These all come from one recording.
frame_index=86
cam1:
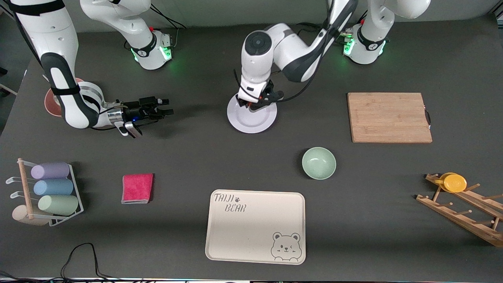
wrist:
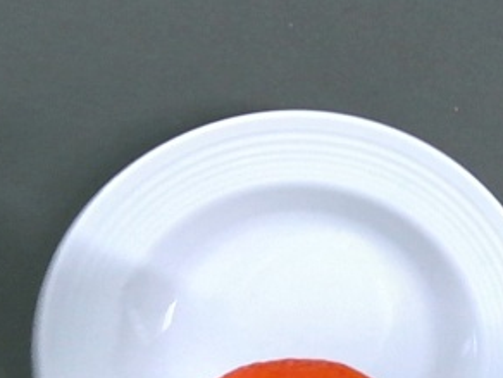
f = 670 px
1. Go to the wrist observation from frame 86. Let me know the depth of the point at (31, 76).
11.8 inches
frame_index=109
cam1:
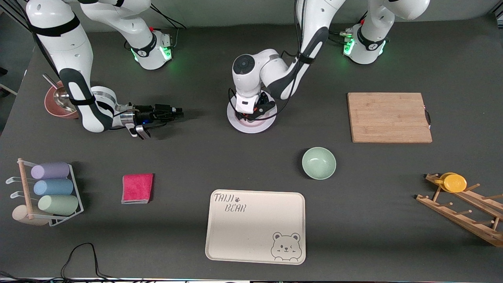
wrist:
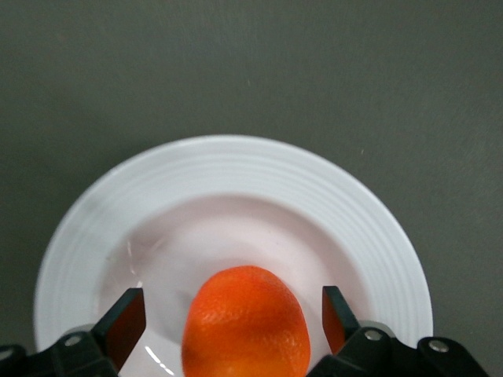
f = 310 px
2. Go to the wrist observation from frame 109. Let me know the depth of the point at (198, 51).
7.2 inches
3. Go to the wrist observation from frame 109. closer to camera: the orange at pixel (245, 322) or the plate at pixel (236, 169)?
the orange
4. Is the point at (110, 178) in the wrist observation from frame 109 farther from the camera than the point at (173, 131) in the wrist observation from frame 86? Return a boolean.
false
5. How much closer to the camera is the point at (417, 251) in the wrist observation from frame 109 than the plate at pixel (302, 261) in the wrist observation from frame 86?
3.9 inches
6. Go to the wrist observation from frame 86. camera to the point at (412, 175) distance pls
10.3 inches
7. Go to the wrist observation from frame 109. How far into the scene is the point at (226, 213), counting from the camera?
6.9 inches
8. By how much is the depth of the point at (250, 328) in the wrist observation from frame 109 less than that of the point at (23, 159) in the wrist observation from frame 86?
6.9 inches
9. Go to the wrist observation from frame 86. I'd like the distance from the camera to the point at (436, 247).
10.7 inches
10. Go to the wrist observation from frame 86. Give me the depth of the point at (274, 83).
11.4 inches
